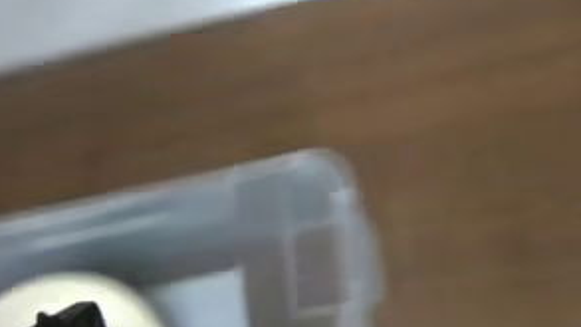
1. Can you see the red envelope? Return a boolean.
False
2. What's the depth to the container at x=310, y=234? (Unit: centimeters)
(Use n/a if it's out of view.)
54.3 centimeters
